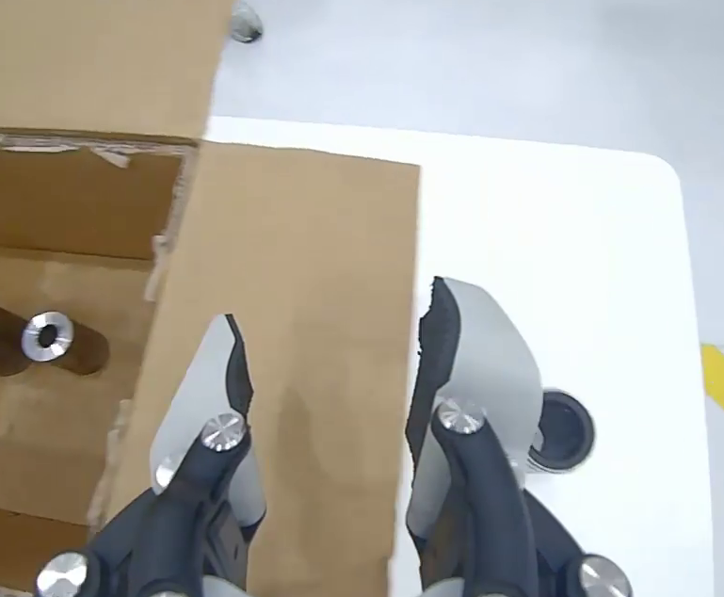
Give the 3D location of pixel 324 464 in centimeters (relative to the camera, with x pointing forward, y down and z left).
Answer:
(17.9, 6.8, 1.7)

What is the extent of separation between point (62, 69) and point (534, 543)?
322 mm

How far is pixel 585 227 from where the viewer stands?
0.396m

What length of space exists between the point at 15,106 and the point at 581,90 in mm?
1410

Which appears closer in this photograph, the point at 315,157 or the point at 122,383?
the point at 315,157

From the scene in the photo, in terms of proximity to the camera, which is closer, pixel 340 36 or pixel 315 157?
pixel 315 157

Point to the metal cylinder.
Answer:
(47,336)

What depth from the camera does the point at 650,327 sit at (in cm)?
36.1

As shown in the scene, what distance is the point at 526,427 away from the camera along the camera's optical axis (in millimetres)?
82

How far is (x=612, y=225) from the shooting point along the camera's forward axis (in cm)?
39.5

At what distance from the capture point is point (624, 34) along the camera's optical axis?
136.9 centimetres

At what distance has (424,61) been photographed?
134.7cm

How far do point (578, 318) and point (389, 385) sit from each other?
0.798 ft

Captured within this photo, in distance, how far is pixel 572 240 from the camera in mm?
392

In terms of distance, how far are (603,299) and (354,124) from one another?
1041 millimetres

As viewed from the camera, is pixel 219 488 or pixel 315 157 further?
pixel 315 157

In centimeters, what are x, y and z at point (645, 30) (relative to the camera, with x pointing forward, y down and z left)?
(137.3, -83.5, -87.8)

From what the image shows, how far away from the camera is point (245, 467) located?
0.277 ft
